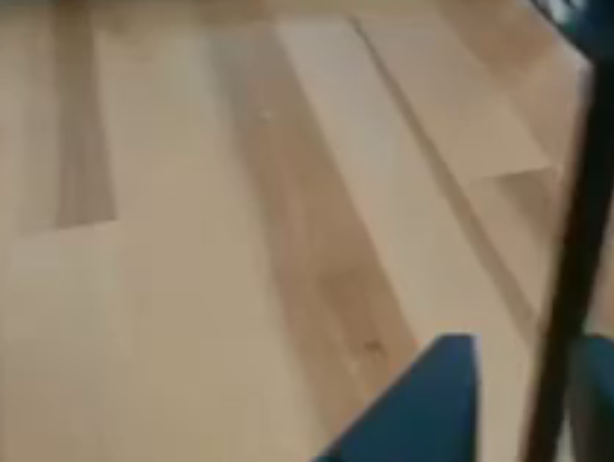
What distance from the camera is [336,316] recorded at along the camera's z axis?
1.138ft

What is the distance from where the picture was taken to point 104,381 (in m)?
0.330

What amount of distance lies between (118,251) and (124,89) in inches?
4.90

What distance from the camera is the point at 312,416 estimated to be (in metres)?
0.312

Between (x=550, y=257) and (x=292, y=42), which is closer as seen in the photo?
(x=550, y=257)

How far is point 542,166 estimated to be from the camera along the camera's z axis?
41.2cm

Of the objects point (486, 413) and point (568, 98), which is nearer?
point (486, 413)

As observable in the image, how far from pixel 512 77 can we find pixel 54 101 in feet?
0.736

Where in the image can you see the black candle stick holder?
[559, 316]

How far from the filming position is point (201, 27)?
1.735ft

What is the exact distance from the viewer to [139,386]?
327 millimetres

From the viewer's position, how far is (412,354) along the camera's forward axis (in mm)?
329

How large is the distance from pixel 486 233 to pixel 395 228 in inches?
1.45

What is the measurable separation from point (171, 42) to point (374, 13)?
4.46 inches

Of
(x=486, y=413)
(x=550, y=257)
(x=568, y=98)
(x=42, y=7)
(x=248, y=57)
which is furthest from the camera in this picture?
(x=42, y=7)

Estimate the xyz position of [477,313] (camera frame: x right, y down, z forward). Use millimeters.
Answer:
(63, 30, 343)

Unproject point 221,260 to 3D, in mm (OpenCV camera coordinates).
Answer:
(-31, 11, 375)

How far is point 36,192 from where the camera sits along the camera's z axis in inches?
16.40
